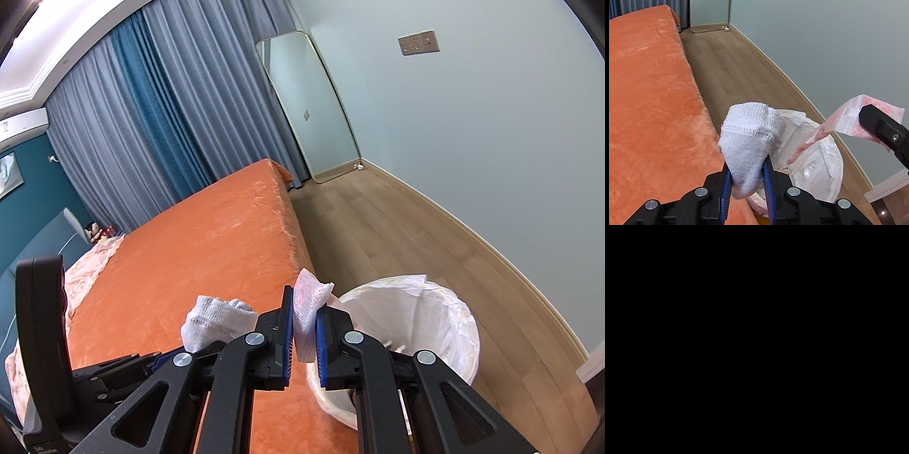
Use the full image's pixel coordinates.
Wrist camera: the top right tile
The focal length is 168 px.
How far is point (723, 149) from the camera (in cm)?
10.3
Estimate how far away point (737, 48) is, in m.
1.619
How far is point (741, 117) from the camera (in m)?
0.110
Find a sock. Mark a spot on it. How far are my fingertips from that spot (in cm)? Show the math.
Where the fingertips would meet: pixel (746, 160), depth ≈ 13.1 cm
Sock: pixel (750, 141), depth ≈ 10.2 cm
Forward = object depth − fingertip depth = 10.2 − 13.1 = -2.9 cm
Right of the fingertips ≈ 0.3 cm
Down from the fingertips ≈ -2.0 cm
Total distance = √(forward² + right² + down²) = √((-2.9)² + 0.3² + (-2.0)²) = 3.5 cm
